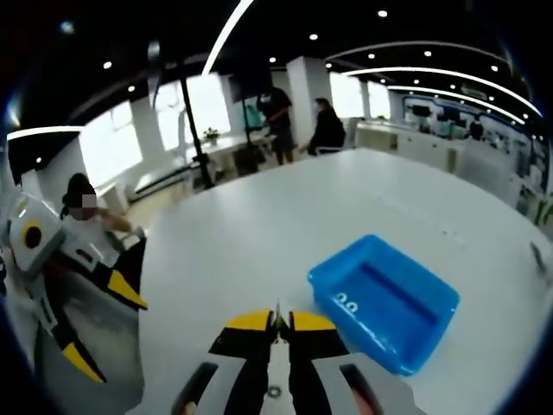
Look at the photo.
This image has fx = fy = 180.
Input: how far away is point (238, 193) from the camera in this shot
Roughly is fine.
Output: ~594 mm
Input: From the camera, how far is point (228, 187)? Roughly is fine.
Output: ~666 mm
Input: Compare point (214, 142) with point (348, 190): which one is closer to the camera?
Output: Point (348, 190)
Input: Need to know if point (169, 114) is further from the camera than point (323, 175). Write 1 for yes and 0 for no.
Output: 1
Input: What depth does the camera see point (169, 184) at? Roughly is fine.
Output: ~3259 mm
